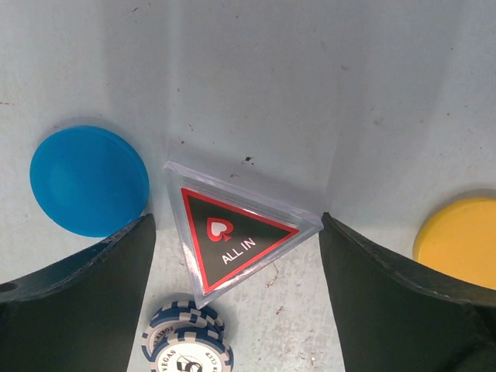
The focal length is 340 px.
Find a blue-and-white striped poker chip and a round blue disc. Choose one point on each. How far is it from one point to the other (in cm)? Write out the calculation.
Blue-and-white striped poker chip: pixel (194, 350), depth: about 16.0 cm
Round blue disc: pixel (87, 170), depth: about 14.2 cm
Gap across the image: about 9.6 cm
Depth gap = 16.0 - 14.2 = 1.8 cm
Straight-line distance = sqrt(gap across the image^2 + depth gap^2) = sqrt(9.6^2 + 1.8^2) = 9.8 cm
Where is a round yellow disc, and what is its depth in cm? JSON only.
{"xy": [473, 240], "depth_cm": 14.9}
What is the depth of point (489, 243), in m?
0.149
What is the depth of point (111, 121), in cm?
13.7
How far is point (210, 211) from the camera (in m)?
0.146
